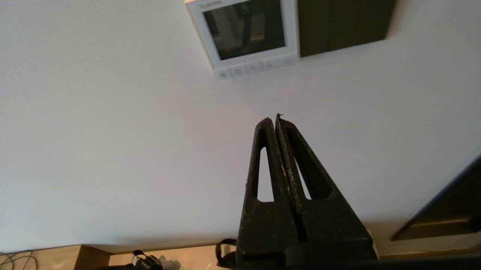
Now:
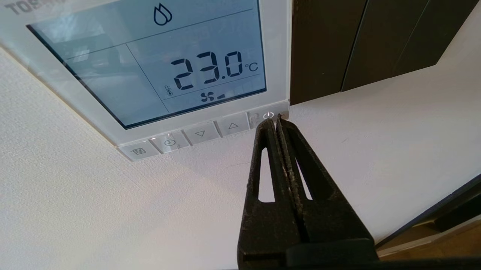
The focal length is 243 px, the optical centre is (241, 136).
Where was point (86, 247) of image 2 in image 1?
[174, 163]
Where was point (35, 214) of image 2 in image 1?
[159, 127]
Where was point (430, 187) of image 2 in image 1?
[440, 165]
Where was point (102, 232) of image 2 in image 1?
[186, 152]
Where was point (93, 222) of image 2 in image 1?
[185, 141]
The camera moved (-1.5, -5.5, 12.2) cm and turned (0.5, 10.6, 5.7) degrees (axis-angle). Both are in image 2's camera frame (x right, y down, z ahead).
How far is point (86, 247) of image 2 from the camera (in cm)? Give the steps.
Same point in image 1: (174, 163)
Lens distortion: small
Without the rotation = (174, 163) rotated by (-0.5, -10.6, -5.7) degrees = (126, 177)
Shift in y = 177 - 247 = -70 px
Pixels from centre = 177 - 136 = 41 px
Depth = (focal length * move down - pixels from centre * move ahead) / shift = (243 * (-5.5) - 41 * 12.2) / (-70) = (-1336.5 - 500.2) / (-70) = -1836.7 / (-70) = 26.2 cm
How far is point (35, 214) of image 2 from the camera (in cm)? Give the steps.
Same point in image 1: (159, 127)
Lens distortion: small
Without the rotation = (159, 127) rotated by (-0.5, -10.6, -5.7) degrees = (105, 140)
Shift in y = 140 - 214 = -74 px
Pixels from centre = 140 - 136 = 4 px
Depth = (focal length * move down - pixels from centre * move ahead) / shift = (243 * (-5.5) - 4 * 12.2) / (-74) = (-1336.5 - 48.8) / (-74) = -1385.3 / (-74) = 18.7 cm
